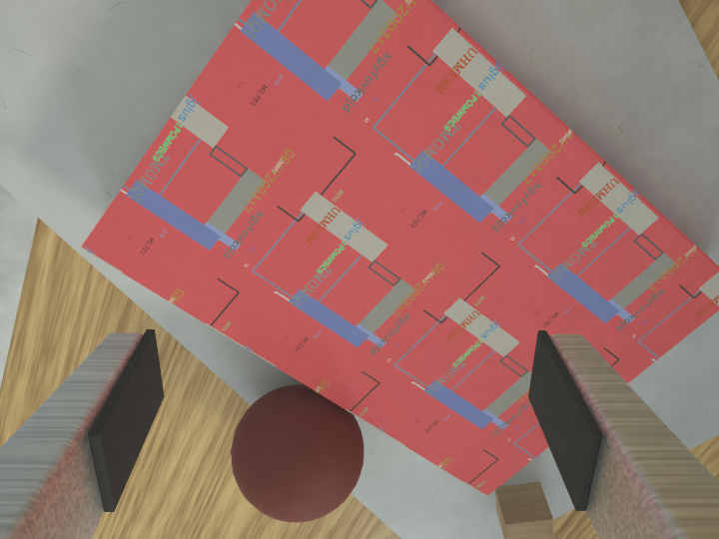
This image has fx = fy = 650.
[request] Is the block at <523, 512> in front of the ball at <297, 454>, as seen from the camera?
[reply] no
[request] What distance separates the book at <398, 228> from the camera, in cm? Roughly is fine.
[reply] 27
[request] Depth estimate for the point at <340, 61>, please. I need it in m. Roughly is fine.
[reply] 0.24
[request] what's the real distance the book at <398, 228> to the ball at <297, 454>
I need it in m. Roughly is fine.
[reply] 0.11
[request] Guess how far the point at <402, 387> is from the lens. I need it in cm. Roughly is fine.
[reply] 31
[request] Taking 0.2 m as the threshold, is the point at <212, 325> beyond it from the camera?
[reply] yes
